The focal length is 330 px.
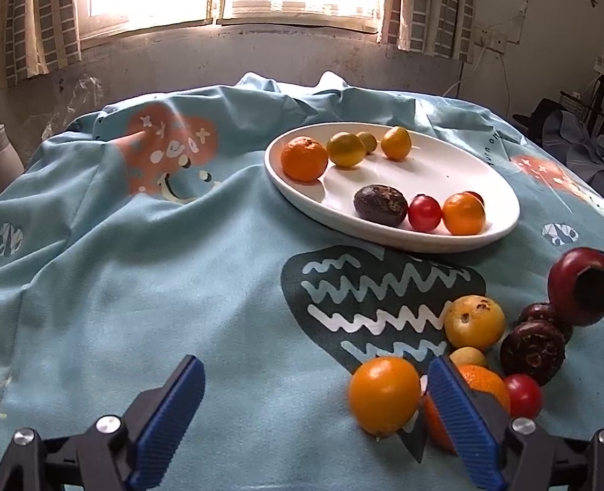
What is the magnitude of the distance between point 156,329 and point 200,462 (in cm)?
8.3

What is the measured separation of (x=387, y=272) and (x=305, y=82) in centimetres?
100.9

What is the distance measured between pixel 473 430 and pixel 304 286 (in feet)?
0.49

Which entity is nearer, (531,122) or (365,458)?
(365,458)

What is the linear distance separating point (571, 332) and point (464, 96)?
1222 mm

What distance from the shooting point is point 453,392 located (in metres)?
0.09

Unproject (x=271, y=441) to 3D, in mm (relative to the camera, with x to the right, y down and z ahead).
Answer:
(-15, 93, 136)

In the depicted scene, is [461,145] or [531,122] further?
[531,122]

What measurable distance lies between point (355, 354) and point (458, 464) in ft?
0.29

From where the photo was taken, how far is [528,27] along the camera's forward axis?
90.7 centimetres

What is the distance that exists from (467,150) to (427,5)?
65.7 centimetres

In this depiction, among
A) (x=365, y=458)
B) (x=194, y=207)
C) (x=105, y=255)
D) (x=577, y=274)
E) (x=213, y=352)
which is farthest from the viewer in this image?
(x=194, y=207)

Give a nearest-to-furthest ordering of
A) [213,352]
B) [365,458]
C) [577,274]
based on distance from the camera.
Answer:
[577,274]
[365,458]
[213,352]

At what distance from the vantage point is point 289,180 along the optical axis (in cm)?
31.1

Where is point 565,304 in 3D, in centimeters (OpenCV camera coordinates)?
(12.1, 2.5, 11.4)

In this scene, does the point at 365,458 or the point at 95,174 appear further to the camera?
the point at 95,174

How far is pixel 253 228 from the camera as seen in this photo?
26.3 centimetres

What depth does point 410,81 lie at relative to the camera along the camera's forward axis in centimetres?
107.7

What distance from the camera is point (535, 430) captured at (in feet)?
0.19

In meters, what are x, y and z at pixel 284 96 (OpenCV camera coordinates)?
(-0.025, -0.201, 0.412)

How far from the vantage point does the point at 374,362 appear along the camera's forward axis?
0.15 meters

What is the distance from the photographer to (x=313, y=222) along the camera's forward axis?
25.9 cm

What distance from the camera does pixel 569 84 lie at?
1011 mm
